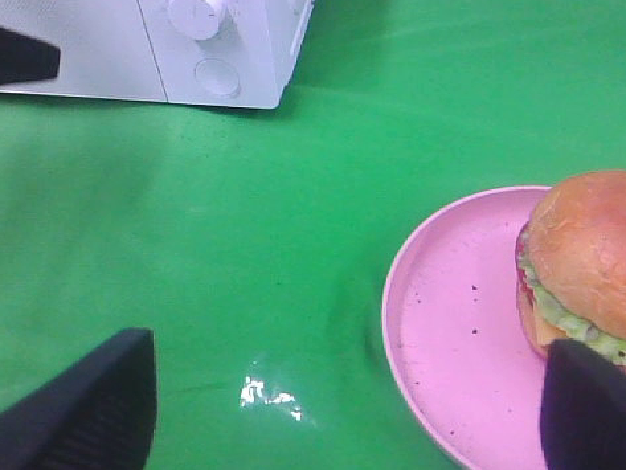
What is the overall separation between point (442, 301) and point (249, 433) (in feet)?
0.488

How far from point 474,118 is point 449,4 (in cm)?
16.5

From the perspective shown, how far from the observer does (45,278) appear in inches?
18.60

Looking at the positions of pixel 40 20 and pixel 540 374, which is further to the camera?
pixel 40 20

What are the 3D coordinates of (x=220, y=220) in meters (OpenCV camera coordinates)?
(-0.068, -0.011, 0.493)

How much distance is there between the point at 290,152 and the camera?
0.528m

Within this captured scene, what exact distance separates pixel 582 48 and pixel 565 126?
109 millimetres

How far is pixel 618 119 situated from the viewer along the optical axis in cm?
53.1

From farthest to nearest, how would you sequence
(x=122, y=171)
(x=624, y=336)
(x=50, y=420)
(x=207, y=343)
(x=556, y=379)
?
(x=122, y=171), (x=207, y=343), (x=624, y=336), (x=556, y=379), (x=50, y=420)

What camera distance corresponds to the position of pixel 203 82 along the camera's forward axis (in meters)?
0.520

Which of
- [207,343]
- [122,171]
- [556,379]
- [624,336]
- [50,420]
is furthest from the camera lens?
[122,171]

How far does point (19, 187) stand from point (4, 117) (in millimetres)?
89

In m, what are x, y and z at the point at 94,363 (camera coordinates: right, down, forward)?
(-0.032, 0.019, 0.102)

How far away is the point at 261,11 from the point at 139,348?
39.5 centimetres

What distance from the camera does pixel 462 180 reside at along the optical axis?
1.642 feet

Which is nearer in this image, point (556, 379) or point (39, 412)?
point (39, 412)

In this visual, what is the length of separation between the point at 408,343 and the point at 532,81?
28.2cm

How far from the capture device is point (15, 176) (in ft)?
1.753

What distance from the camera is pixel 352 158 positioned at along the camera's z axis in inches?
20.49

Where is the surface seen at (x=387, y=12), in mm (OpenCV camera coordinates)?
(73, -218, 639)

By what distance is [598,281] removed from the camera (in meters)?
0.334

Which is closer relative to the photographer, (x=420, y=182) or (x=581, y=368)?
(x=581, y=368)

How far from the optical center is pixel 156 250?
1.573ft
